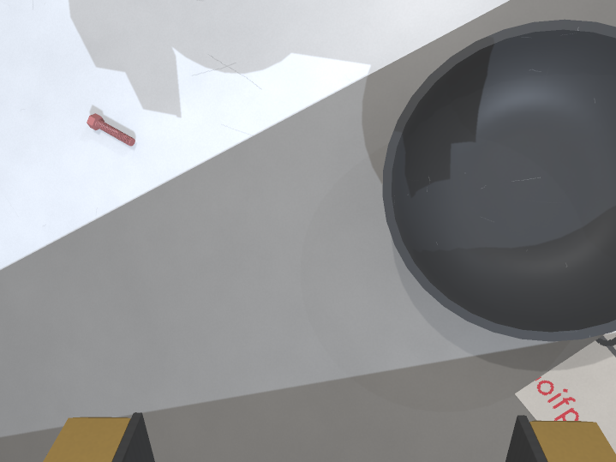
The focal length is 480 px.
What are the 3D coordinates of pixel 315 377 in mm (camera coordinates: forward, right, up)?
(202, 3, -62)

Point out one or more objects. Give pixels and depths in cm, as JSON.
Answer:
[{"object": "bowl", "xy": [514, 182], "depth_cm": 17.3}, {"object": "bolt", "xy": [100, 124], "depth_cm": 22.2}]

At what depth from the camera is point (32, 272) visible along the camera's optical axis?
9.51 inches

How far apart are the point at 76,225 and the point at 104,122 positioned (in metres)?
0.052

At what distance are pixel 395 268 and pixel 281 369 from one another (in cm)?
6.6

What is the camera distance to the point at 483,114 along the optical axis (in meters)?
0.173

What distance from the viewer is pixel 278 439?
0.208 m

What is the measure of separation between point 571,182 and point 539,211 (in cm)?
1.4

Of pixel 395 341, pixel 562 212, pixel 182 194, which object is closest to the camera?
pixel 562 212

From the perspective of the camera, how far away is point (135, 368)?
0.227 meters

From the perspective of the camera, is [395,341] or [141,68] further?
[141,68]

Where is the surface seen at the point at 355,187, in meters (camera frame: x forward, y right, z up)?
(0.194, 0.019, 0.018)

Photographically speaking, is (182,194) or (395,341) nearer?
(395,341)

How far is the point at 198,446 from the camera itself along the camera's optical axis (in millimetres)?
219

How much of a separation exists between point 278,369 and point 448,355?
72 millimetres

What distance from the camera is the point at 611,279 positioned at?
0.158 metres

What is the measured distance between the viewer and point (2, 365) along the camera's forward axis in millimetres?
250

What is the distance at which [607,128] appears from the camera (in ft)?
0.533
